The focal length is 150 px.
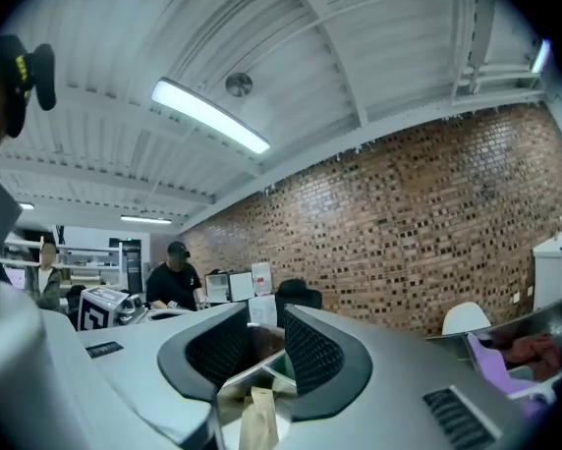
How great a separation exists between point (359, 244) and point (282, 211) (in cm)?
149.9

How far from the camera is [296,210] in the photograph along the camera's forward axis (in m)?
2.745

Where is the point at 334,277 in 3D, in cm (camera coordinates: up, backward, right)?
(-79.9, -216.4, 83.8)

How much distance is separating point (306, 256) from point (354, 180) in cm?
147.5

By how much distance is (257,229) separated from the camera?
320.3cm

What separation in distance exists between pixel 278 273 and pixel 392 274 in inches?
74.10

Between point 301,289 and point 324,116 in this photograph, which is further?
point 324,116

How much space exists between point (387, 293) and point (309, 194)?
198.8 centimetres

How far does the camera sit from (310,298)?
5.220ft

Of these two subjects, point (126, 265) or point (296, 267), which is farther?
point (126, 265)

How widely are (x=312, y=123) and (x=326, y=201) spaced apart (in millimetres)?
1480

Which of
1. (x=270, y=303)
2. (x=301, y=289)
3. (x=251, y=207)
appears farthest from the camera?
(x=251, y=207)

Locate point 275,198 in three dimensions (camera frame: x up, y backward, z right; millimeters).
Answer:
(542, -3053, -109)

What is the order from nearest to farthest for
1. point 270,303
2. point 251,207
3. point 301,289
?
point 301,289 → point 270,303 → point 251,207

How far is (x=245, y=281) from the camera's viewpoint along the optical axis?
2.803 metres

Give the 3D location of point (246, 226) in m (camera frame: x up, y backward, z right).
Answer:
(-0.032, -3.429, -0.826)

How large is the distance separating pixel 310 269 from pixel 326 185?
4.757 ft

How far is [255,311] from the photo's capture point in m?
2.346

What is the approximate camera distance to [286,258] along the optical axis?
2.699 meters

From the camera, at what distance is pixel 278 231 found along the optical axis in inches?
113.91

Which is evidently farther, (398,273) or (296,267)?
(296,267)

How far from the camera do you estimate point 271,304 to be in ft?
7.535

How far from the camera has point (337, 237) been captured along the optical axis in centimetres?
224.9
